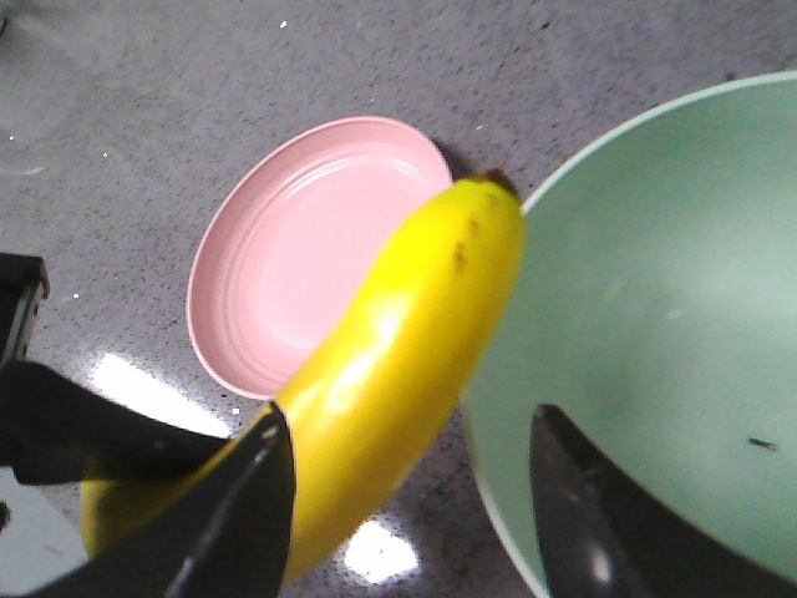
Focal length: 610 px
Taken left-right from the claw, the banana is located 1cm left.
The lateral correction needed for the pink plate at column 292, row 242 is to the left.
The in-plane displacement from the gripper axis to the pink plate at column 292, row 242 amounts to 7cm left and 5cm down.
